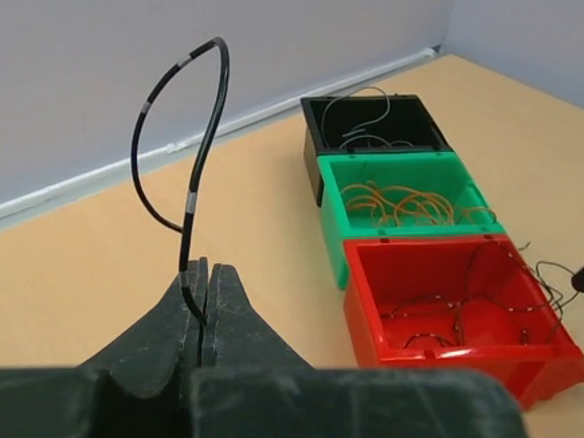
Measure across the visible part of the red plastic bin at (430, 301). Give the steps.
Actual size ≈ 16.5 cm
Opposite edges: (350, 326), (558, 321)
Apparent size = sqrt((558 - 350)^2 + (326 - 321)^2) = 208 px
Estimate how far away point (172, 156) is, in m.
0.679
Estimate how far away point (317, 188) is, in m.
0.578
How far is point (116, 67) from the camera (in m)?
0.576
